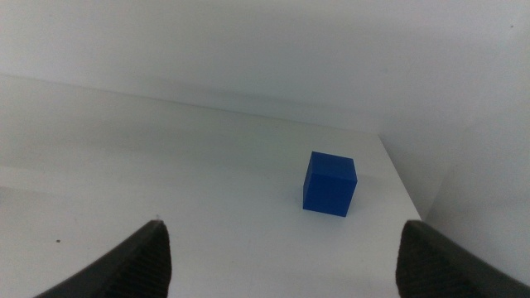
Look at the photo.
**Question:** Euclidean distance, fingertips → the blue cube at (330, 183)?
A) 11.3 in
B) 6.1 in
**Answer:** A) 11.3 in

